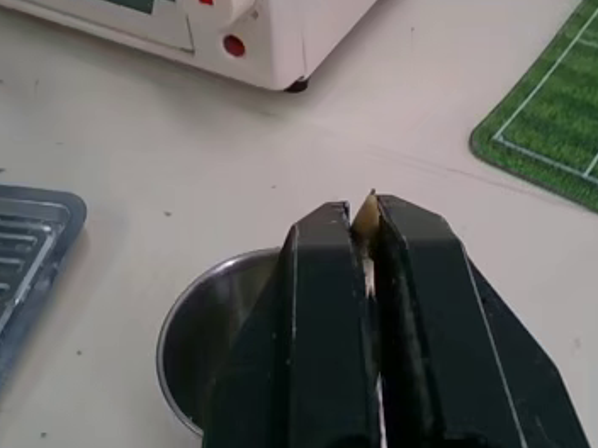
What distance separates the point at (187,112) from the camera? approximately 37 centimeters
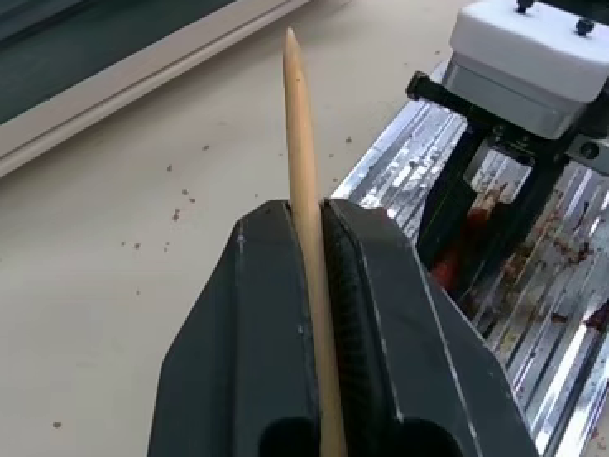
What distance separates the point at (558,40) from the camera? approximately 21 centimeters
